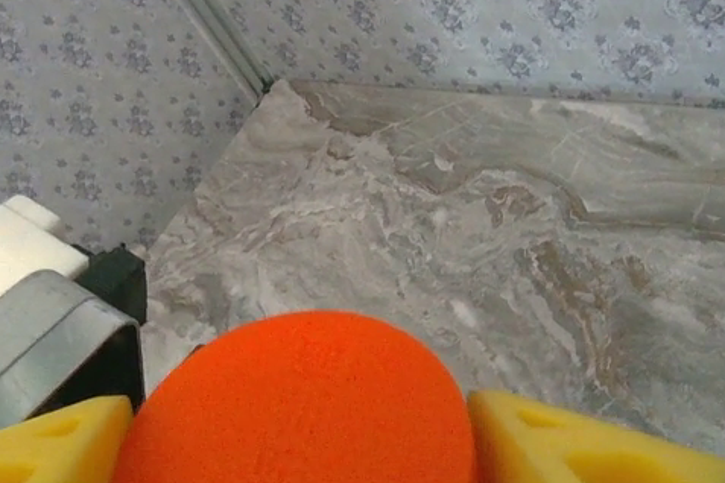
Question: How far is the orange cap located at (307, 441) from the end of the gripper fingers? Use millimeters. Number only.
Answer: 17

